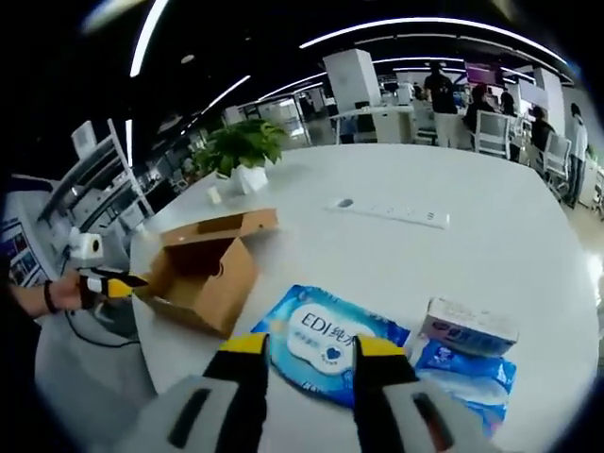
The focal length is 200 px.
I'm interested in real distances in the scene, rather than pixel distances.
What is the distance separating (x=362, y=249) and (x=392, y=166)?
415 mm

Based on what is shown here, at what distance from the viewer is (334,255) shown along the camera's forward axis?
361 millimetres

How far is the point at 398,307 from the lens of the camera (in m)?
0.245

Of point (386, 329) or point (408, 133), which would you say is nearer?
point (386, 329)

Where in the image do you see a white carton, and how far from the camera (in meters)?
(469, 326), 0.137 meters

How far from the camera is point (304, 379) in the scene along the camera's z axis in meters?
0.177

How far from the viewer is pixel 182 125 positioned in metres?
4.155

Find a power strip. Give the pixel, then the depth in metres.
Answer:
(396, 215), 0.399 metres

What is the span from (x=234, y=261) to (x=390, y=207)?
349 millimetres

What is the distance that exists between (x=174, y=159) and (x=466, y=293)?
21.280ft

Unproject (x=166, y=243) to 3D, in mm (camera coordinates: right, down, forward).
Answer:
(-391, 2, 436)

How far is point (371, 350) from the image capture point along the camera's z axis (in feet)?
0.281

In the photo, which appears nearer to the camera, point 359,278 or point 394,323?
point 394,323

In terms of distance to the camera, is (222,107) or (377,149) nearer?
(377,149)

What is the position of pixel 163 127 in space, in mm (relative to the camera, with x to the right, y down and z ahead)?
(-4149, -3256, 3728)

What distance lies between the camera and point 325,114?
4.992 metres

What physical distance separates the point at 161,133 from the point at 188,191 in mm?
4934

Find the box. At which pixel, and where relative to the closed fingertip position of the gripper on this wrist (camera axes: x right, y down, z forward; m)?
(203, 274), offset (-0.271, 0.019, 0.299)

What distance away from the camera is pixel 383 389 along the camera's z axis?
0.059 meters

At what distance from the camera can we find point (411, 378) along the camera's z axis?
61mm
